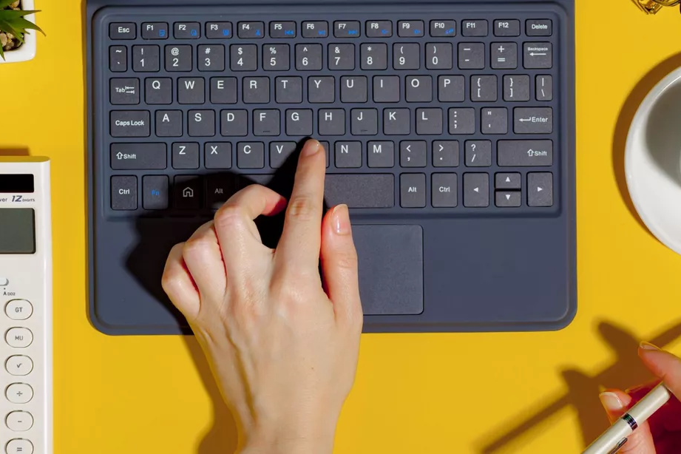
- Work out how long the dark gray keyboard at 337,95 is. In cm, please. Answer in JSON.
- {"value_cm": 28.3}
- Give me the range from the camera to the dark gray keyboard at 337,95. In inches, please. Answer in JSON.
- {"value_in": 18.6}
